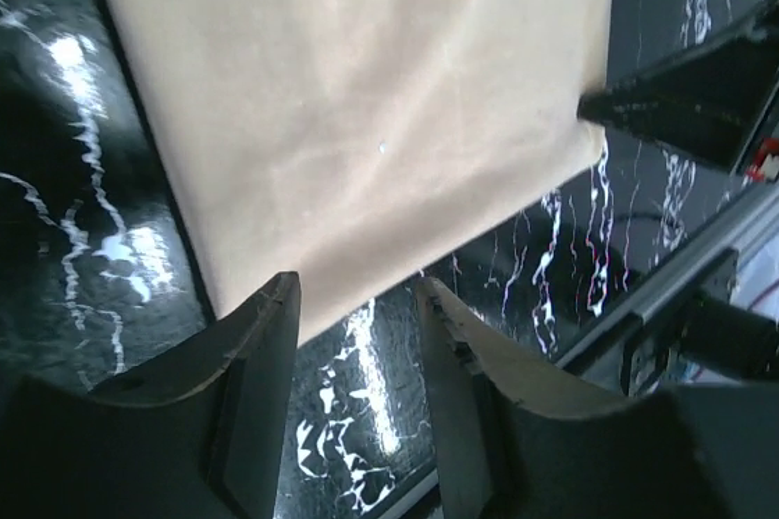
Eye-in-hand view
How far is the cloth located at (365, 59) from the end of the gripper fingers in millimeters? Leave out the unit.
92

